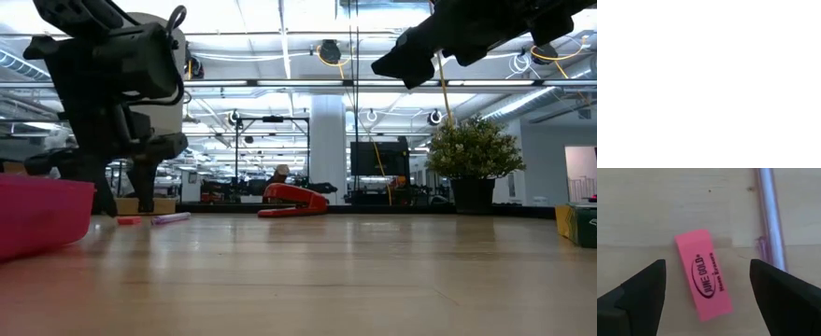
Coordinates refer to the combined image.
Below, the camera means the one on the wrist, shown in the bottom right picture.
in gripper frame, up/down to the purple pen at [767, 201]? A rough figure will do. 31mm up
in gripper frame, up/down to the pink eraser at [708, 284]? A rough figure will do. 10mm down
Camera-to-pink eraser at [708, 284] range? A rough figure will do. approx. 114mm
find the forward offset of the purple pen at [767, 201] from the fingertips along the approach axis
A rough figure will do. approx. 29mm
